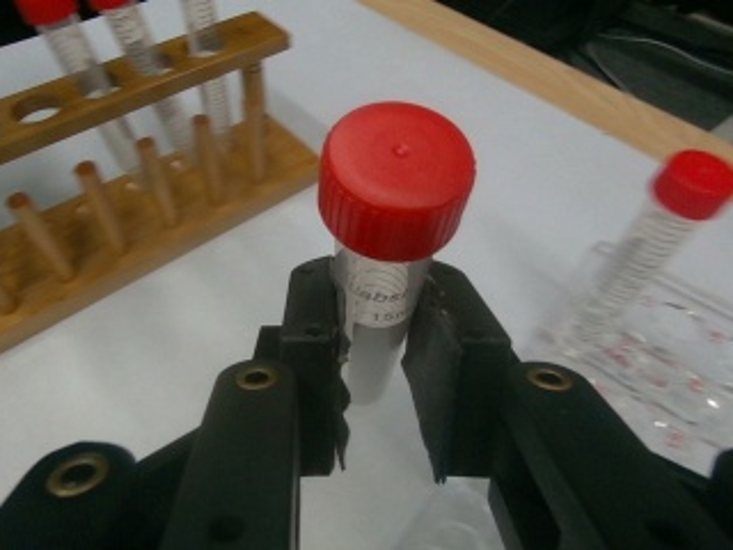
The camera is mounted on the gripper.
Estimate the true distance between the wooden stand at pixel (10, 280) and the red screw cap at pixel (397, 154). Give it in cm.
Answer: That's roughly 26.7 cm.
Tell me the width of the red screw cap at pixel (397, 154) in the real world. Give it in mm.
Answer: I'd put it at 16 mm.
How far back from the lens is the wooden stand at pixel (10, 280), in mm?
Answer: Depth: 257 mm.
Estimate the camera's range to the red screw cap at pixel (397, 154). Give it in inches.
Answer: I'd estimate 2.1 in.
